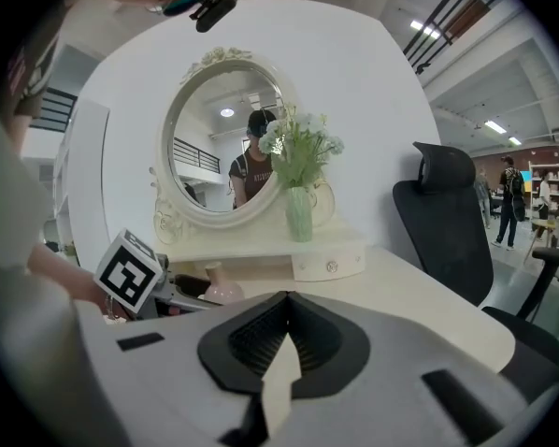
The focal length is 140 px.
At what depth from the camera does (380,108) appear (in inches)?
13.50

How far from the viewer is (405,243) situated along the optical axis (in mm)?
418

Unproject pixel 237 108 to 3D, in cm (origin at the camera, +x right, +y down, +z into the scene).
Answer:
(-14.8, -39.9, 40.1)

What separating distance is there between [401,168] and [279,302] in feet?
1.94

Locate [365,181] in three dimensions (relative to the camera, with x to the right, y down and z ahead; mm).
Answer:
(284, -138, 408)

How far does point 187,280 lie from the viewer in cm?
22.3

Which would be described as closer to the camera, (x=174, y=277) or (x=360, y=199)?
(x=174, y=277)

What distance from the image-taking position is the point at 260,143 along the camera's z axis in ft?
1.01

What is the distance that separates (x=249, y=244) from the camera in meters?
0.43

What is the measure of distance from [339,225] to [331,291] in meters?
0.21

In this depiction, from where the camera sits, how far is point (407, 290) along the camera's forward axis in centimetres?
19.9

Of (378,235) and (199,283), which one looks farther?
(378,235)

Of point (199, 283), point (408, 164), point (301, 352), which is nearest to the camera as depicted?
point (301, 352)

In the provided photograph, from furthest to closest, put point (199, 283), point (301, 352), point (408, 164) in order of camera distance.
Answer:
point (408, 164), point (199, 283), point (301, 352)

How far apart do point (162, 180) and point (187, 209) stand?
0.522ft

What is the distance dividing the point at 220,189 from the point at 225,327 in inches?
17.94

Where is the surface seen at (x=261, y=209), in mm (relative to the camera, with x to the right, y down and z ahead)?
(-53, -39, 403)

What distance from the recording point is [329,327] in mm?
60

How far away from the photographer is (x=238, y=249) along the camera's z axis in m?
0.37

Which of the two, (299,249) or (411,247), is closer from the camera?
(299,249)

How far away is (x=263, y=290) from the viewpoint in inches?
12.24

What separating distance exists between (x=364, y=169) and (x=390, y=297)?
383 millimetres

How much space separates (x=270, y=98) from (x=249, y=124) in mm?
117
